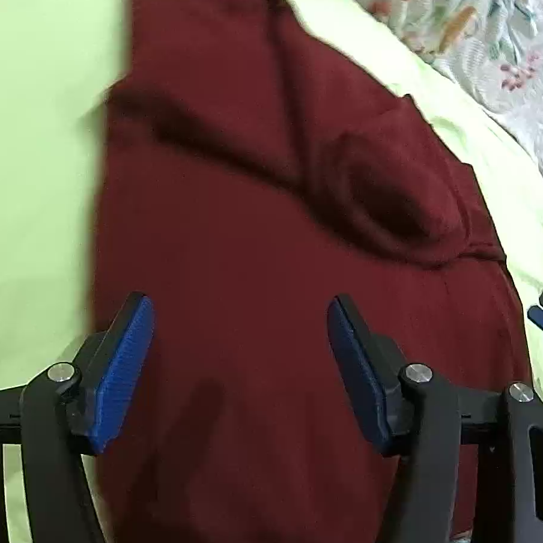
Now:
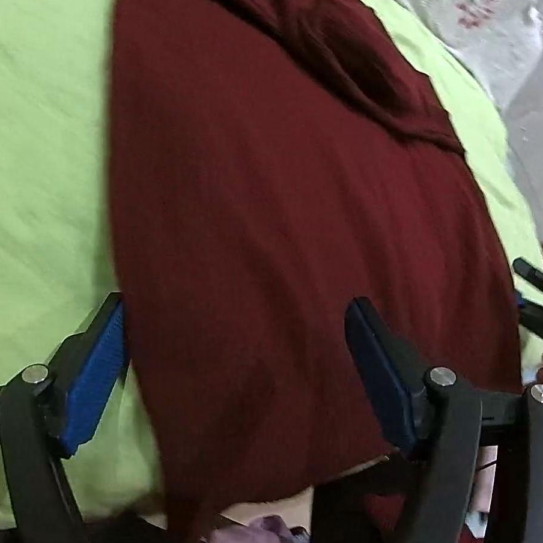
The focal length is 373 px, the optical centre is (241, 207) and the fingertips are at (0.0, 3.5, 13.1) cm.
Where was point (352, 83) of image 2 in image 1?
[379, 232]
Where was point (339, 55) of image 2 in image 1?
[366, 203]
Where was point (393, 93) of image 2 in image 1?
[425, 234]
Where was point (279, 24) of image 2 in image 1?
[298, 169]
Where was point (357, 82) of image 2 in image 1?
[385, 227]
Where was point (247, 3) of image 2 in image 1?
[257, 160]
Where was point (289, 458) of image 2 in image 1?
out of view
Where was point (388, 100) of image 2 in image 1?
[420, 242]
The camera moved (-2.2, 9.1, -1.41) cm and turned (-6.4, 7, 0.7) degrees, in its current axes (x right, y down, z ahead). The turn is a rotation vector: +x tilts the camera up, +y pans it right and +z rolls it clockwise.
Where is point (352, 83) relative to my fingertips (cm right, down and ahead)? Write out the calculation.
Match in image 1: (379, 232)
Lens distortion: too large to triangulate
Depth by eye ≈ 28.5 cm
Right of the camera ≈ 9.1 cm
Down from the camera ≈ -10.2 cm
Offset = (right, down, depth) − fingertips = (9.1, -10.2, 28.5) − (0.0, 3.5, 13.1) = (9.1, -13.7, 15.4) cm
Between the fingers? no
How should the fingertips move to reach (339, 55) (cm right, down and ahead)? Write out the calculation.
Match in image 1: (366, 203)
Lens distortion: too large to triangulate
Depth by eye ≈ 27.8 cm
Right of the camera ≈ 8.0 cm
Down from the camera ≈ -12.3 cm
Offset = (right, down, depth) − fingertips = (8.0, -12.3, 27.8) − (0.0, 3.5, 13.1) = (8.0, -15.8, 14.7) cm
Between the fingers? no
